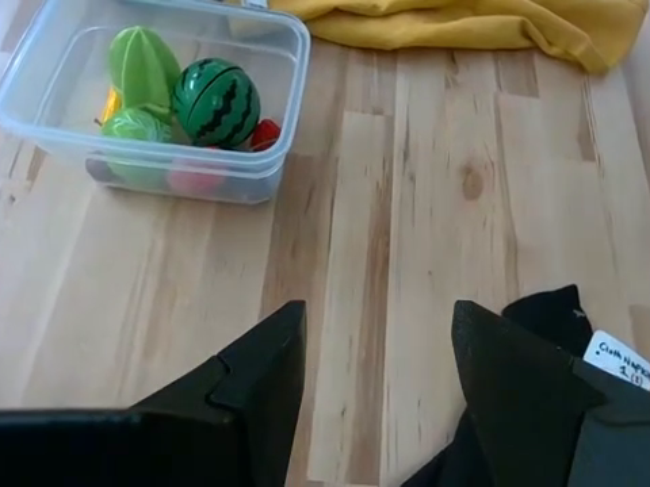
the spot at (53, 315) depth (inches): 11.5
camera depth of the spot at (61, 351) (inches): 11.0
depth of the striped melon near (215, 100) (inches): 11.8
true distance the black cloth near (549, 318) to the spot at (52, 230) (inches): 14.0
